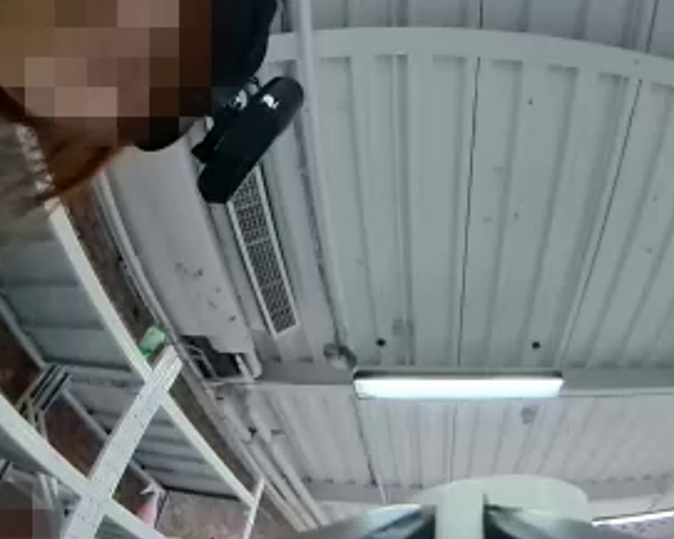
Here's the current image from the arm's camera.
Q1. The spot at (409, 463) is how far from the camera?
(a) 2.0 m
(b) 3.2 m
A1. (b)

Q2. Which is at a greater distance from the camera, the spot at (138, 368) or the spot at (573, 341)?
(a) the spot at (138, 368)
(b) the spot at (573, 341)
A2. (b)

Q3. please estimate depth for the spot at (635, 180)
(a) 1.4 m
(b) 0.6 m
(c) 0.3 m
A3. (a)

